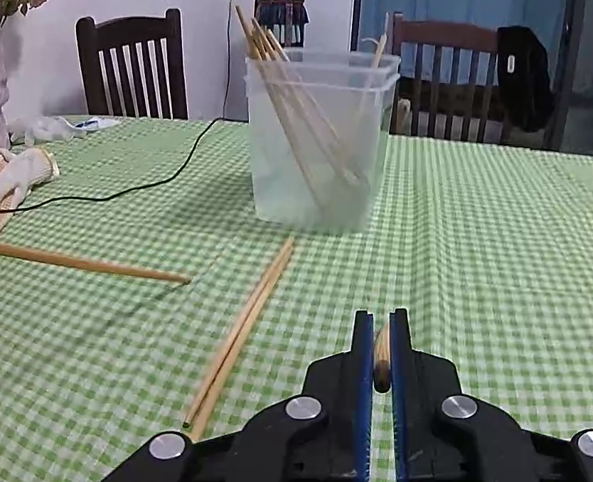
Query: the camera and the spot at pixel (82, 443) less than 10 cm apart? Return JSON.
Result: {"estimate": false}
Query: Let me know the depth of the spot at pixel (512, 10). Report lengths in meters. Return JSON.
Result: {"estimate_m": 2.609}
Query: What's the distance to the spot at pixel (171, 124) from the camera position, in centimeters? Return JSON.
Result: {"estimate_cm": 83.9}
